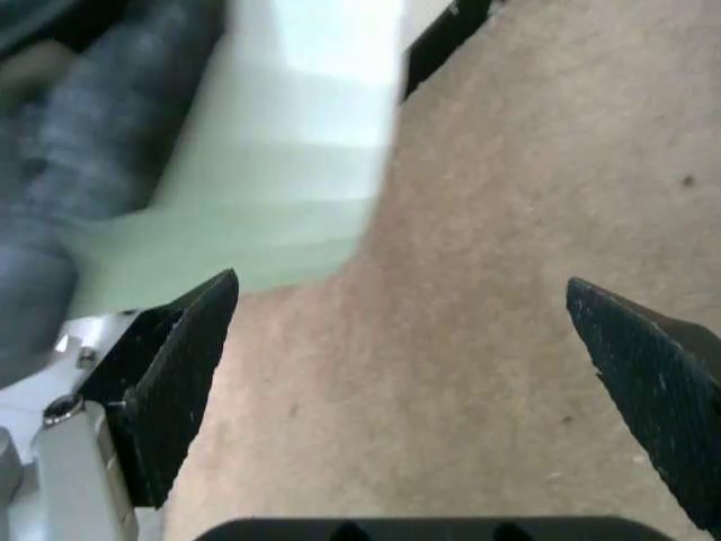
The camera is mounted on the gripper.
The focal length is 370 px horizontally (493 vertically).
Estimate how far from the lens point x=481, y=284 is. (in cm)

It's 42.4 cm away.

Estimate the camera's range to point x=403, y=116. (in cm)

Approximately 59.8 cm.

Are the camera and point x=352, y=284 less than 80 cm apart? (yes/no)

yes

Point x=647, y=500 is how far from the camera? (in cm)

It's about 27.7 cm away.

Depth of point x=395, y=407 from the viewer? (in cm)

About 44.8 cm from the camera.

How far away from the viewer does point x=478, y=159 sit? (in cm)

It's 48.0 cm away.

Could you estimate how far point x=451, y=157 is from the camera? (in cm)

The depth is 51.1 cm.

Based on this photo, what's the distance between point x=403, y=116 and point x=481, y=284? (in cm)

Just about 27.5 cm.

